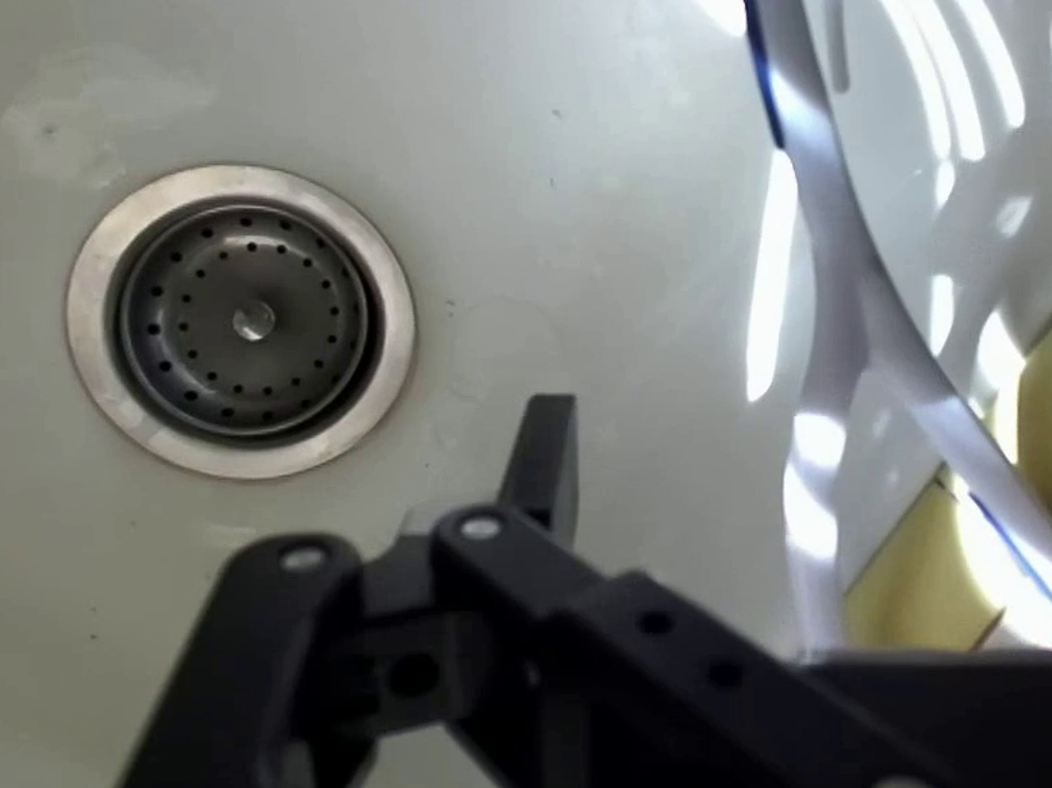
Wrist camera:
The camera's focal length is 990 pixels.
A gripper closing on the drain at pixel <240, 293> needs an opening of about 0.11 m.
